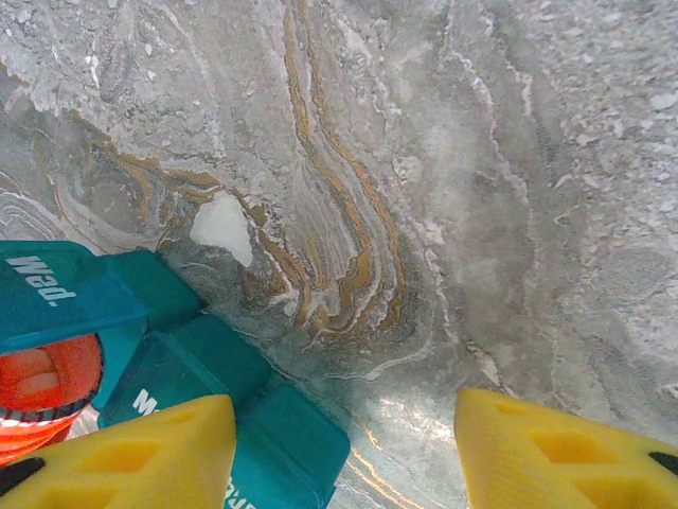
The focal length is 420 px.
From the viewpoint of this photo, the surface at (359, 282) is 10.3 centimeters away.
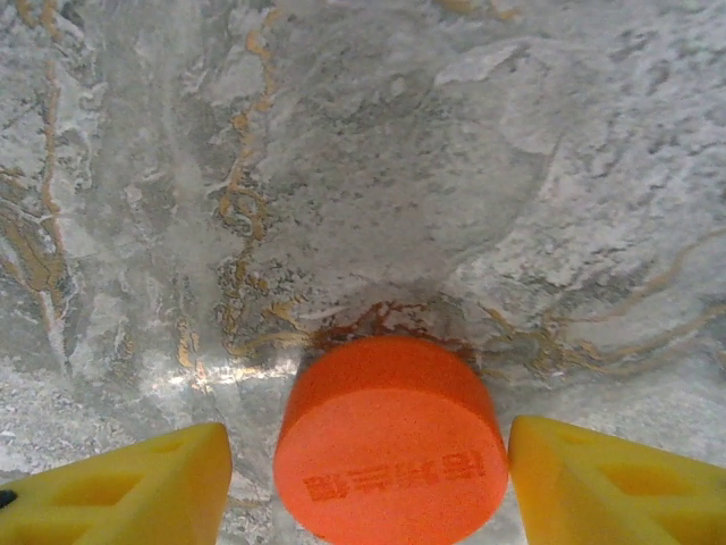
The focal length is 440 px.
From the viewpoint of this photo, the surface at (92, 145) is 8.6 centimeters away.
